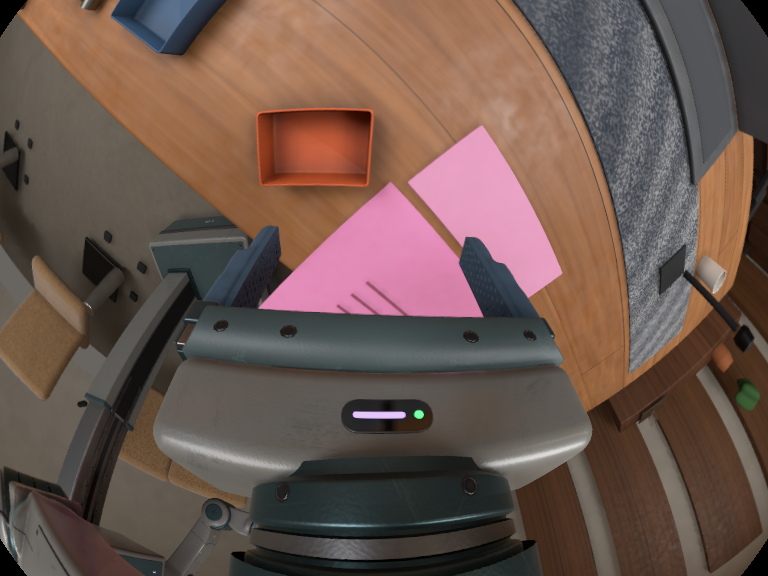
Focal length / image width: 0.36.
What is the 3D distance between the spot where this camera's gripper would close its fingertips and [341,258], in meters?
0.260

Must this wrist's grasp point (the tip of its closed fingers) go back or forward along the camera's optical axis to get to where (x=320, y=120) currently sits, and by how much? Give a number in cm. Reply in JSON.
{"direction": "forward", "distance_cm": 13.0}

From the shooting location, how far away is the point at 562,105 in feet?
0.902

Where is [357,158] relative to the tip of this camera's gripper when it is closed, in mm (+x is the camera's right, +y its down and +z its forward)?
(-27, -139, 164)

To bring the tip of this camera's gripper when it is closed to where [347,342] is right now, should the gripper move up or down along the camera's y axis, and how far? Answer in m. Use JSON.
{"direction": "down", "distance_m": 0.040}

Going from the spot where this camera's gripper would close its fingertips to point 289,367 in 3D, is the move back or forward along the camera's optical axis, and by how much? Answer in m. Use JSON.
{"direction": "back", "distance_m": 0.098}

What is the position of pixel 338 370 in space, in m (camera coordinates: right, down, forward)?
(-0.011, 0.020, 0.064)

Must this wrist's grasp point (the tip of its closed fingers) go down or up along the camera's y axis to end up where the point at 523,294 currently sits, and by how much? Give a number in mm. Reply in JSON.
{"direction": "down", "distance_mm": 29}

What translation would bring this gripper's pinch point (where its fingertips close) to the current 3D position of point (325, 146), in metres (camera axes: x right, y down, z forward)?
(-0.067, -0.152, 0.151)

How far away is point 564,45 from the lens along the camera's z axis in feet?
0.698

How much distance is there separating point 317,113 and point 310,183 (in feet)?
0.311

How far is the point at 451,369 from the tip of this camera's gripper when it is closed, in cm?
10.9

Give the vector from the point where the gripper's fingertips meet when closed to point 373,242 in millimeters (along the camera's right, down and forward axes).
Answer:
(-8, -40, 239)

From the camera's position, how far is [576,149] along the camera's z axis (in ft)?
1.029

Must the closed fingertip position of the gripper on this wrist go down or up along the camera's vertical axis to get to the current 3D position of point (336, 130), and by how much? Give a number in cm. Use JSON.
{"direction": "up", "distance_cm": 16.9}

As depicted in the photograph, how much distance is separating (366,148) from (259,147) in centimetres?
13.2

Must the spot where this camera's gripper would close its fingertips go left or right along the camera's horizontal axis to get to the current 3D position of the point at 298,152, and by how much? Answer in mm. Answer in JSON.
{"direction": "left", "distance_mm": 103}

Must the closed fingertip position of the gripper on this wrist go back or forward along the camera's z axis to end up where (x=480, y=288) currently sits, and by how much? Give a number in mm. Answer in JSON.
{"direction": "back", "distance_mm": 24}

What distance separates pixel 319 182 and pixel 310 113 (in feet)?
0.312

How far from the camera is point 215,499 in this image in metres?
0.529
